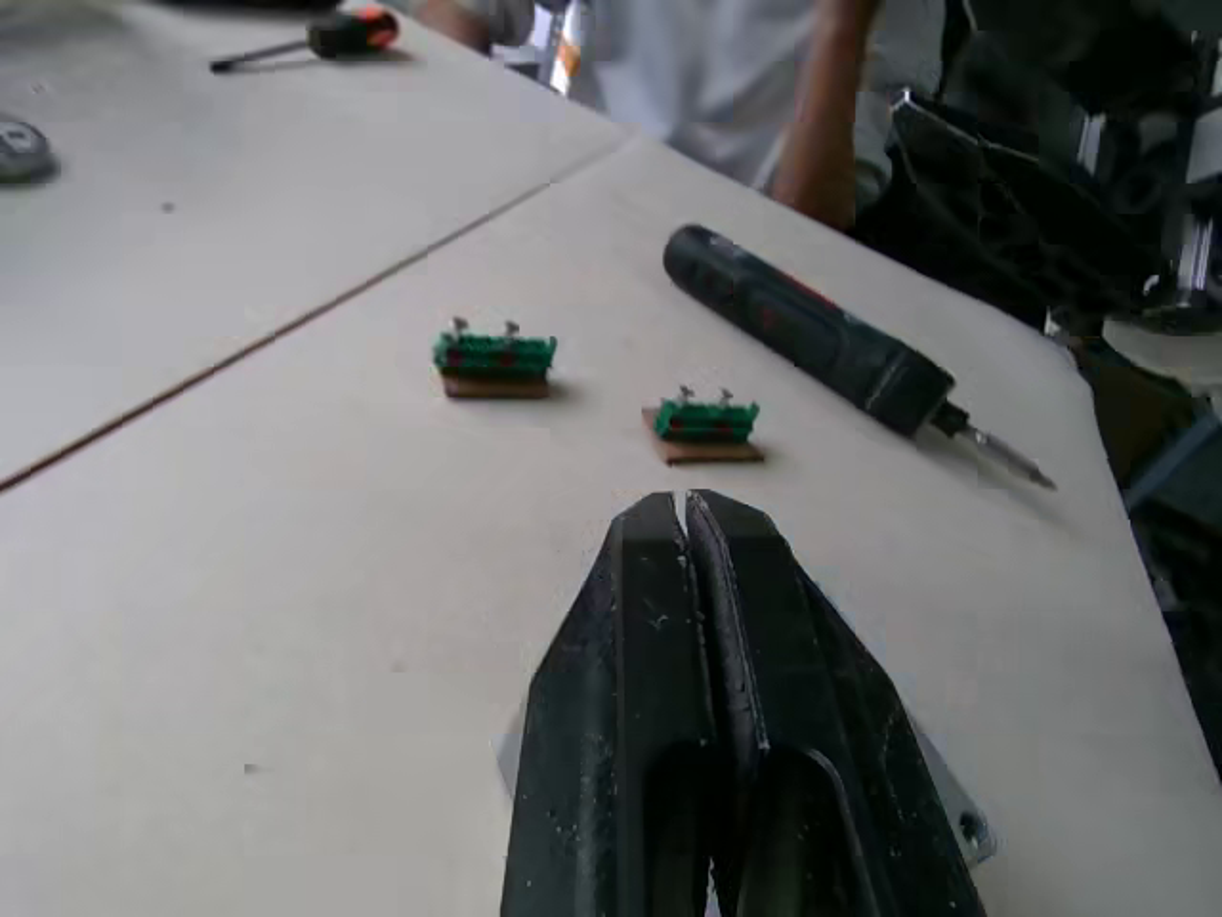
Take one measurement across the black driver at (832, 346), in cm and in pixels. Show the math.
True span ~ 23.2 cm
Edge pixels: (665, 246), (1049, 477)
Apparent span = sqrt((1049 - 665)**2 + (477 - 246)**2) = 448 px
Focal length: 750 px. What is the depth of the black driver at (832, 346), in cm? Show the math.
Distance = focal length * true span / apparent span = 750 * 23.2 / 448 = 38.8 cm
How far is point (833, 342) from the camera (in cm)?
37.3
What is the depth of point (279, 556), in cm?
21.2
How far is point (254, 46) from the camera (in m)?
0.47
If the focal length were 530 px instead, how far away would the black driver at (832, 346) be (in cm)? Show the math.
Distance = focal length * true span / apparent span = 530 * 23.2 / 448 = 27.4 cm
